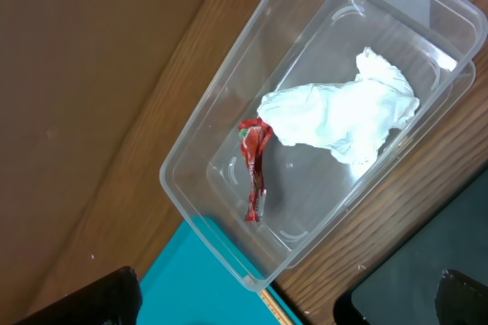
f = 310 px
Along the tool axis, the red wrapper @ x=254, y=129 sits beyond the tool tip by 31.2 cm.
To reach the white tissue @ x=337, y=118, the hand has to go right.
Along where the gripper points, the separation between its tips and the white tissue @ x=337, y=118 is 25.9 cm.
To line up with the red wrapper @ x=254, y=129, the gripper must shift left.
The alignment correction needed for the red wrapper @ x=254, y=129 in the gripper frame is 4.3 cm left and 4.6 cm down.
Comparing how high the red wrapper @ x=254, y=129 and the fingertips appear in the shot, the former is higher.
